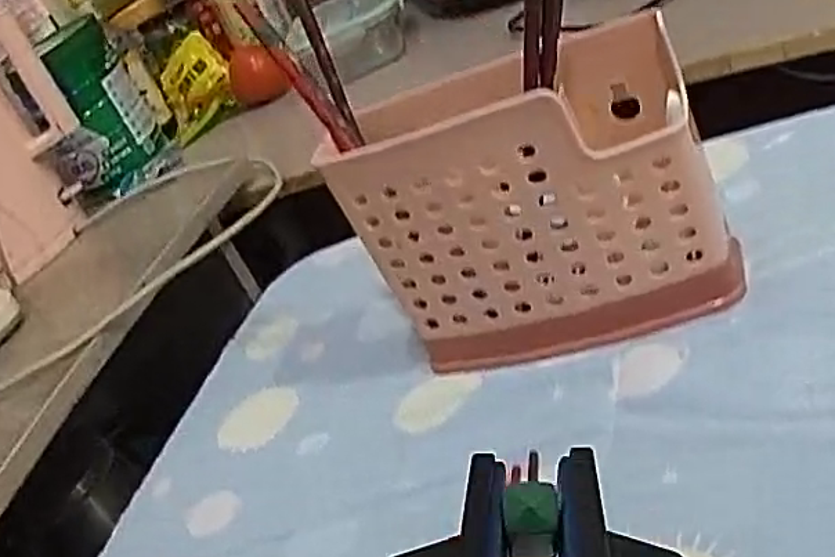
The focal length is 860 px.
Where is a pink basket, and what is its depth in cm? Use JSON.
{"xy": [526, 224], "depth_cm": 42.0}
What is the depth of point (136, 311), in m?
0.601
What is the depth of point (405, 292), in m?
0.466
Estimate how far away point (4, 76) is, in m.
0.721
